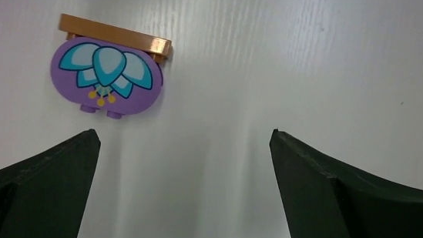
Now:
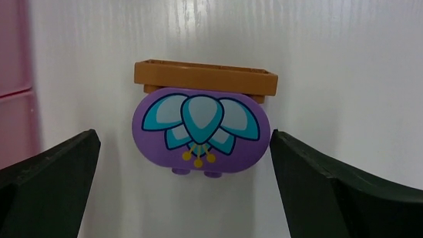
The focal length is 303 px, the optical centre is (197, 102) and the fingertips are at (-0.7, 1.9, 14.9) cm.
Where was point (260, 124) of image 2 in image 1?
[154, 77]
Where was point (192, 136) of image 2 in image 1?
[98, 79]
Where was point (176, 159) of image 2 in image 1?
[83, 96]
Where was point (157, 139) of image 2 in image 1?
[70, 77]
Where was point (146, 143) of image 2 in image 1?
[60, 79]
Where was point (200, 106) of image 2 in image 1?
[108, 55]
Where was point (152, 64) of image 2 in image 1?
[76, 18]
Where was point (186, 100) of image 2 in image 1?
[97, 49]
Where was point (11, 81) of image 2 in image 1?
out of view
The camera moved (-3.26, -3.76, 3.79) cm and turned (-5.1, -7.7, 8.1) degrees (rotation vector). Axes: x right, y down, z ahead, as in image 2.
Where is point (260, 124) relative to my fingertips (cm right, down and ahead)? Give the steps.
In image 1: (154, 77)
Lens distortion: small
Corrected for the turn = (154, 77) rotated by (5.1, 7.7, -8.1) degrees = (190, 54)
Parallax in x = 190 - 260 = -70 px
Pixels from centre = 190 - 197 = -7 px
Depth = (focal length * move right - pixels from centre * move ahead) / parallax = (303 * (-3.26) - (-7) * 3.79) / (-70) = (-987.78 - (-26.53)) / (-70) = -961.25 / (-70) = 13.7 cm
Right of the camera = (x - centre x) * depth / focal length = (260 - 197) * 13.7 / 303 = 2.8 cm
Down from the camera = (y - centre y) * depth / focal length = (124 - 102) * 13.7 / 303 = 1.0 cm
Offset = (right, down, depth) - fingertips = (2.8, 1.0, 13.7) - (-0.7, 1.9, 14.9) = (3.5, -0.9, -1.2) cm
Would closing now pinch that exact spot? maybe
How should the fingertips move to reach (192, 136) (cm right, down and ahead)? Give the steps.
In image 1: (98, 79)
Lens distortion: small
Corrected for the turn = (98, 79) rotated by (5.1, 7.7, -8.1) degrees = (137, 64)
Parallax in y = 64 - 136 = -72 px
Pixels from centre = 64 - 102 = -38 px
Depth = (focal length * move down - pixels from centre * move ahead) / parallax = (303 * (-3.76) - (-38) * 3.79) / (-72) = (-1139.28 - (-144.02)) / (-72) = -995.26 / (-72) = 13.8 cm
Right of the camera = (x - centre x) * depth / focal length = (192 - 197) * 13.8 / 303 = -0.2 cm
Down from the camera = (y - centre y) * depth / focal length = (136 - 102) * 13.8 / 303 = 1.5 cm
Offset = (right, down, depth) - fingertips = (-0.2, 1.5, 13.8) - (-0.7, 1.9, 14.9) = (0.5, -0.4, -1.1) cm
Would closing now pinch that exact spot? maybe
